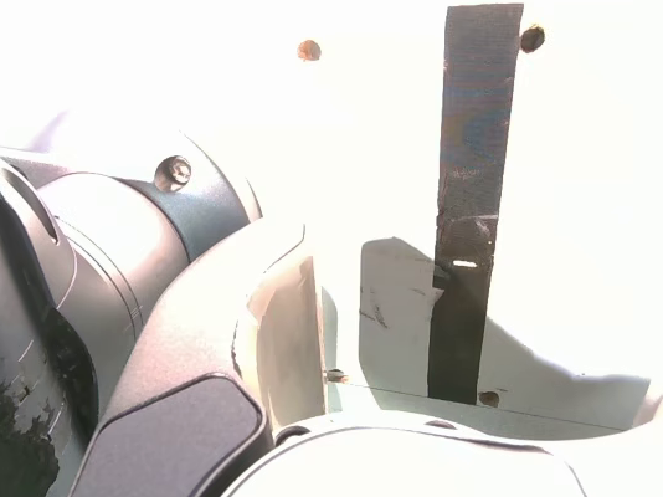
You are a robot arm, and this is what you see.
- distance from camera to the spot at column 118, row 313: 0.141 metres
- closest to lens, the thin black strip or the spot at column 661, row 9: the spot at column 661, row 9
- viewer distance to the spot at column 493, row 70: 0.143 metres
